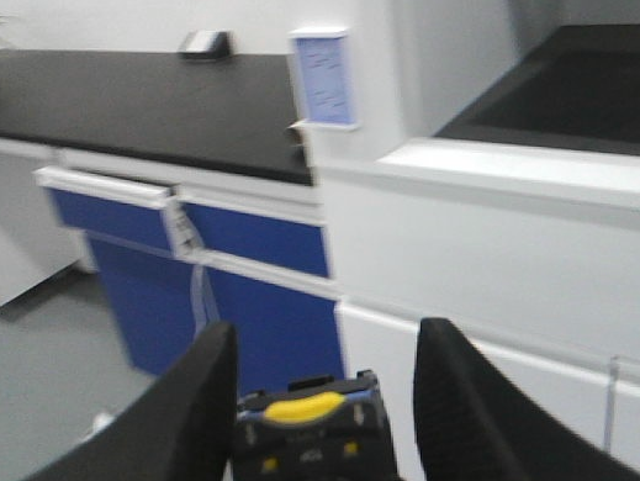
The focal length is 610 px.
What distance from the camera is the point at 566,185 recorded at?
0.603m

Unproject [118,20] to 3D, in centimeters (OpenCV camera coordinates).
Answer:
(-67.0, -73.6, 202.5)

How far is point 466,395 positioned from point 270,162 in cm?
94.4

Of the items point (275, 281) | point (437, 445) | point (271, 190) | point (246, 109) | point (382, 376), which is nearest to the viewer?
point (437, 445)

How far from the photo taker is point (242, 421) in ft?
0.408

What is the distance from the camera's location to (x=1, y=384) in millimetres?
1887

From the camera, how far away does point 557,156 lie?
64.1 cm

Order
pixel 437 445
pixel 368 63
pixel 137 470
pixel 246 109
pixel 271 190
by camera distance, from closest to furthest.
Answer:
pixel 137 470
pixel 437 445
pixel 368 63
pixel 271 190
pixel 246 109

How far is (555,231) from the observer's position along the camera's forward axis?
0.641 m

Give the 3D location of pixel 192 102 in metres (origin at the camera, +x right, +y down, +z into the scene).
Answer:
(-0.296, -0.320, 1.413)

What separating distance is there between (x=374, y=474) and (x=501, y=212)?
0.597 metres

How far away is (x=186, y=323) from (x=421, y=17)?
965mm

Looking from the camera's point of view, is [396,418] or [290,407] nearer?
[290,407]

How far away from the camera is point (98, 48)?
218.1 cm

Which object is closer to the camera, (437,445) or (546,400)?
(437,445)

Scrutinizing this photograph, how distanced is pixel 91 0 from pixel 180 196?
121.5 centimetres

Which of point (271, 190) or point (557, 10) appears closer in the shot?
point (271, 190)

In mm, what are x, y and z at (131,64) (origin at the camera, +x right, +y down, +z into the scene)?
(-590, -551, 1903)

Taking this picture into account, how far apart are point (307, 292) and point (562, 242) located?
589mm

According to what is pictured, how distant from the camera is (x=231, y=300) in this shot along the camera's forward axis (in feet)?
4.256

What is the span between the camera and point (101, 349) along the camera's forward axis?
6.416ft

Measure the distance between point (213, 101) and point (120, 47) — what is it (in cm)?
89.3

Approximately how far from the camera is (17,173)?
6.600 feet
